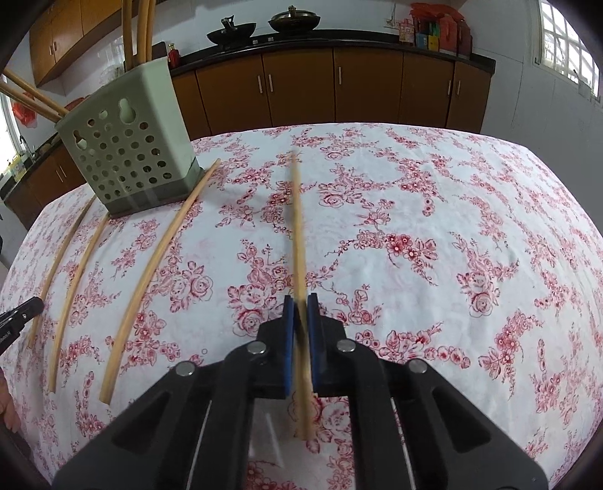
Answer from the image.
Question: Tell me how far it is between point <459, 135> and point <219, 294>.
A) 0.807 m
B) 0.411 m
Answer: B

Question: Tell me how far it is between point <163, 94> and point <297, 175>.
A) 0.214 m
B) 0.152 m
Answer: B

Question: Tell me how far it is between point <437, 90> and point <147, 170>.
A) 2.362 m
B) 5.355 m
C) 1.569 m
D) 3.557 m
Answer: C

